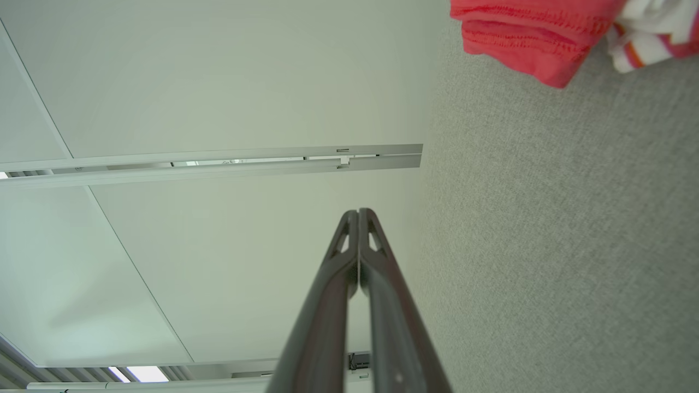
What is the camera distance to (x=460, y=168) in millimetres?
275

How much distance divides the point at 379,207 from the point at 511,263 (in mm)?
690

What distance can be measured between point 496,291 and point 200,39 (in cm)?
76.3

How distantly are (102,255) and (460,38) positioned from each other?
123.2 centimetres

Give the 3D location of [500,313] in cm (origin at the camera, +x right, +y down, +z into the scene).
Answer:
(12.3, 9.5, 21.6)

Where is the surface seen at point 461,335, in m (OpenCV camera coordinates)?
(0.121, 0.151, 0.289)

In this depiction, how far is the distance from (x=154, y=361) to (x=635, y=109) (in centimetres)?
179.2

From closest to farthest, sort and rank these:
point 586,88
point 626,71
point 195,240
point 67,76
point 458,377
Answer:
1. point 626,71
2. point 586,88
3. point 458,377
4. point 67,76
5. point 195,240

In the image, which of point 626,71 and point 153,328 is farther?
point 153,328

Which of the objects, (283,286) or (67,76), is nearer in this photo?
(67,76)

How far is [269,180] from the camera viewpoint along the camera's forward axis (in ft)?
2.701

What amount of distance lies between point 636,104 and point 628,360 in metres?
0.118

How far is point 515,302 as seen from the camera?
0.648ft

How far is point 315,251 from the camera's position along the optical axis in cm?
98.6

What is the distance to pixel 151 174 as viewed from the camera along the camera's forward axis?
784 mm

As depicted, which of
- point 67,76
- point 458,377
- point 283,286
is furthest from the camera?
point 283,286

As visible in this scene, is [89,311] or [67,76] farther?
[89,311]

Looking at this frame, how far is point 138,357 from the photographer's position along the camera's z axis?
1.267 metres

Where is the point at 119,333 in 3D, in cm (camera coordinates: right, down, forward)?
(-102.7, 61.3, 116.1)

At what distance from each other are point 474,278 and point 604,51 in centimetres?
19.9

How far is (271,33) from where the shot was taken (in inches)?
24.38

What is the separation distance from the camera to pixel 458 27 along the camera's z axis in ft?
0.919

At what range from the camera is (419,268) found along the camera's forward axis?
440 mm
